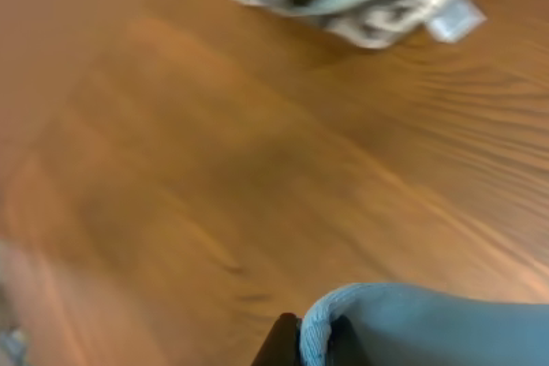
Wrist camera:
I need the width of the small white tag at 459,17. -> approx. 4.4 centimeters
